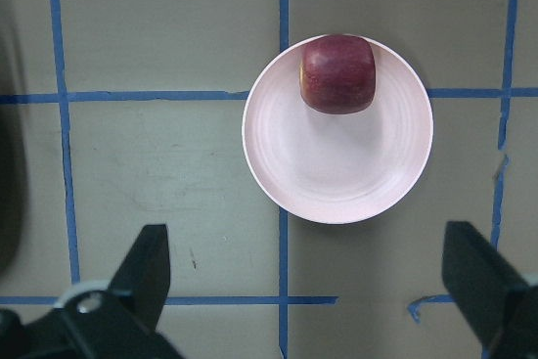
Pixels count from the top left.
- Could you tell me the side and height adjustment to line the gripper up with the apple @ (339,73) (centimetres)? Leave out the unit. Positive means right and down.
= (4.3, -3.1)
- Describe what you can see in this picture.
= A dark red, apple-like object sits near the edge of a pale pink plate on a grey surface. Strips of blue tape divide the surface into a grid. Dark gripper fingers show at the lower left and lower right, and there is a dark blurry shape at the left edge.
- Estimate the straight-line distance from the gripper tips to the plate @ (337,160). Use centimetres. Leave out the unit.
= 34.5
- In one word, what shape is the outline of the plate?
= Round
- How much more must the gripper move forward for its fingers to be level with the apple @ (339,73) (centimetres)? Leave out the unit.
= 26.6
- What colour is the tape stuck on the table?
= Blue
